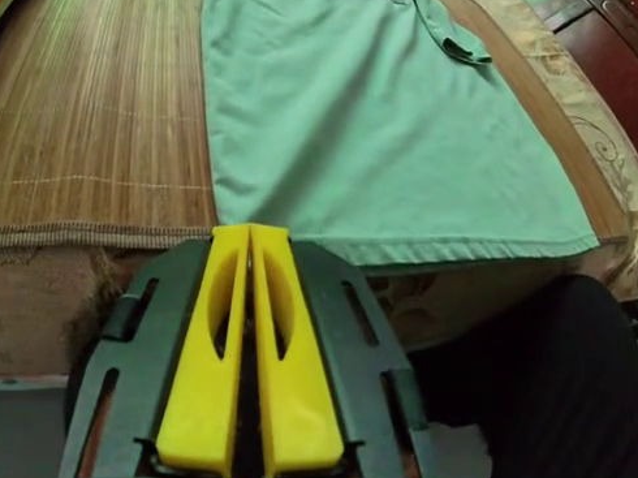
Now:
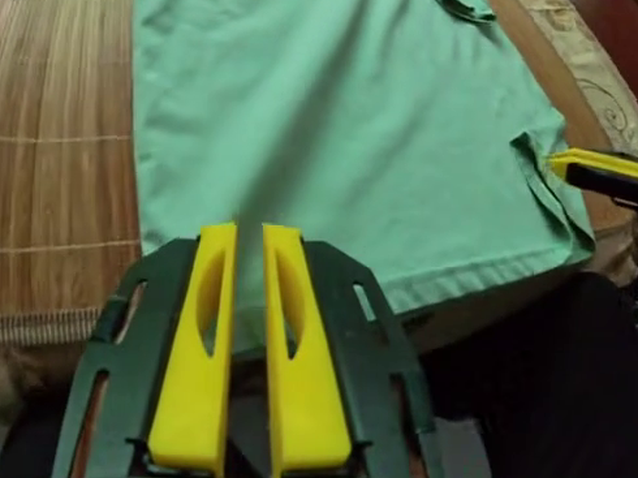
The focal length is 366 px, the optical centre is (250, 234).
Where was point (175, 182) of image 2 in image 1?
[238, 150]
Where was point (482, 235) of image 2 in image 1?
[472, 220]
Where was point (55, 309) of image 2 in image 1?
[145, 224]
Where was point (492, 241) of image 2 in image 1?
[481, 226]
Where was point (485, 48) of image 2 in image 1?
[480, 85]
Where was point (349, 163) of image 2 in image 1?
[364, 155]
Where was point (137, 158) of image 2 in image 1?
[209, 132]
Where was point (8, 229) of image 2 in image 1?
[112, 167]
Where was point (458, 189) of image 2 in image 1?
[452, 185]
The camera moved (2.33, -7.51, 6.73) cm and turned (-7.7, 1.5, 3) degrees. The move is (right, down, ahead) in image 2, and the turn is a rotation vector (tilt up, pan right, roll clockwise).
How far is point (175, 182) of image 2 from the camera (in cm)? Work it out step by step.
In image 1: (238, 150)
Lens distortion: small
With the camera's turn undone = (238, 150) rotated by (7.7, -1.5, -3) degrees = (222, 97)
Disparity in y = 97 - 182 = -85 px
Pixels from centre = 97 - 234 = -137 px
Depth = (focal length × move down - pixels from centre × move ahead) / disparity = (366 × (-7.51) - (-137) × 6.73) / (-85) = (-2748.66 - (-922.01)) / (-85) = -1826.65 / (-85) = 21.5 cm
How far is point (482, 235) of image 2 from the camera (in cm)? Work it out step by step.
In image 1: (472, 220)
Lens distortion: too large to triangulate
Depth ≈ 28.3 cm
